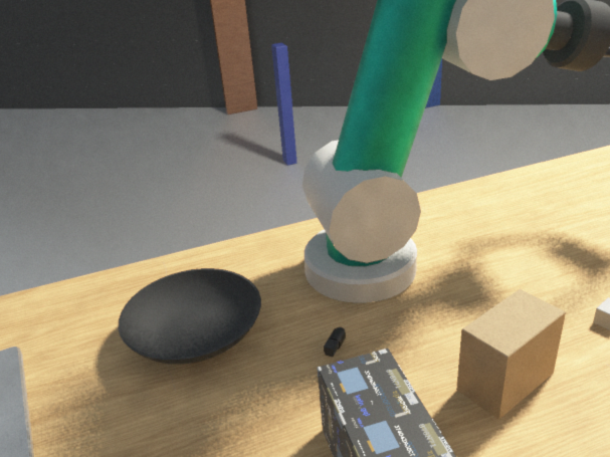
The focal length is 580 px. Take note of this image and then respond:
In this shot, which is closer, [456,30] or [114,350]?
[456,30]

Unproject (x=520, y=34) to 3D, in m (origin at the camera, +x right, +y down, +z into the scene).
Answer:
(0.217, -0.196, 0.585)

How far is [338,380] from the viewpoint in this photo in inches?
18.88

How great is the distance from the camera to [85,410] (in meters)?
0.576

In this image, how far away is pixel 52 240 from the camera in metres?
2.442

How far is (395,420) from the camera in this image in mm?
440

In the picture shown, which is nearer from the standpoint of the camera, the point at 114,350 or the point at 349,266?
the point at 114,350

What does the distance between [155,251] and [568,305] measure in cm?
187.7

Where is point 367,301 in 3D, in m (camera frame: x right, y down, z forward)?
(0.074, 0.087, 0.683)

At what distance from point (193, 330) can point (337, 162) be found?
0.830 feet

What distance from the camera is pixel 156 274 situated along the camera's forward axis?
0.772 m

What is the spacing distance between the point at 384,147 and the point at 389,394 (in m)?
0.272

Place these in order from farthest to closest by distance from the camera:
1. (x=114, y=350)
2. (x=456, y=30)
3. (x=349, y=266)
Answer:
1. (x=349, y=266)
2. (x=114, y=350)
3. (x=456, y=30)

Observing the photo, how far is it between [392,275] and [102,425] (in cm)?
34.8

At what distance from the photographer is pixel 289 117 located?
9.172ft

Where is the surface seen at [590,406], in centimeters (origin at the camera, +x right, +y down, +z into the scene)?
(26.4, 16.4, 53.7)

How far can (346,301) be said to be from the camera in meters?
0.688

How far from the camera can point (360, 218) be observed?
2.086ft

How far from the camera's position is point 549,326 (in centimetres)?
52.2

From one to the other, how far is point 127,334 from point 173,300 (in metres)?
0.084

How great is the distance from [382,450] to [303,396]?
0.164 m

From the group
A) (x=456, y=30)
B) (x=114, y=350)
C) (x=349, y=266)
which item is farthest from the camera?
(x=349, y=266)
